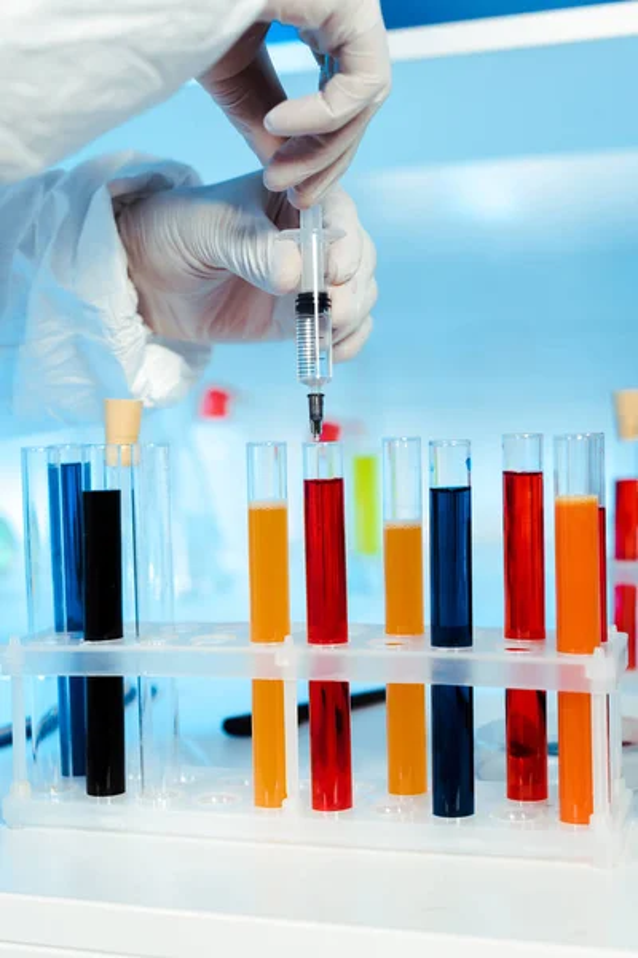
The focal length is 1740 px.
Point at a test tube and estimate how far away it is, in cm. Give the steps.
Location: (576, 610)
Endpoints: (576, 824), (579, 435)
Size in pixels = √((579 - 576)² + (824 - 435)²) = 389 px
Real size ≈ 14.3 cm
Depth = focal length × real size / size in pixels = 1740 × 14.3 / 389 = 64.0 cm
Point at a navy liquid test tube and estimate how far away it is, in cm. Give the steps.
Location: (452, 623)
Endpoints: (448, 441), (452, 815)
Size in pixels = √((452 - 448)² + (815 - 441)²) = 374 px
Real size ≈ 14.0 cm
Depth = focal length × real size / size in pixels = 1740 × 14.0 / 374 = 65.1 cm
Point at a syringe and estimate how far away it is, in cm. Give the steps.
Location: (315, 302)
Endpoints: (315, 436), (327, 56)
Size in pixels = √((327 - 315)² + (436 - 56)²) = 380 px
Real size ≈ 15.2 cm
Depth = focal length × real size / size in pixels = 1740 × 15.2 / 380 = 69.6 cm
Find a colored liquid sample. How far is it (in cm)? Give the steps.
Location: (329, 633)
Endpoints: (322, 479), (332, 808)
Size in pixels = √((332 - 322)² + (808 - 479)²) = 329 px
Real size ≈ 12.5 cm
Depth = focal length × real size / size in pixels = 1740 × 12.5 / 329 = 66.1 cm
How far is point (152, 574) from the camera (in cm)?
70.3
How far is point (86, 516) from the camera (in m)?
0.685
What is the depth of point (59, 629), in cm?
70.6
